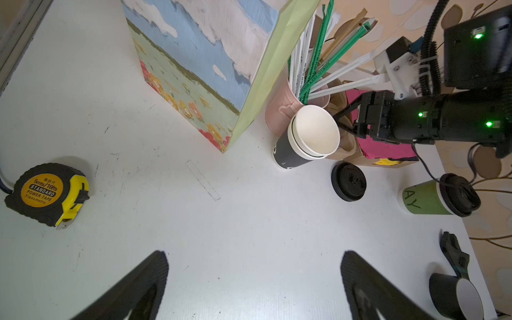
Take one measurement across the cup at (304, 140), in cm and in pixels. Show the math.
Physical span ≈ 7.8 cm
Endpoints: (287, 129), (328, 155)
Span in pixels = sqrt((328 - 287)^2 + (155 - 129)^2) = 49 px
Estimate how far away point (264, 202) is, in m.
0.364
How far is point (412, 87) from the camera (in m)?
0.268
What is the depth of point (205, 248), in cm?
30.4
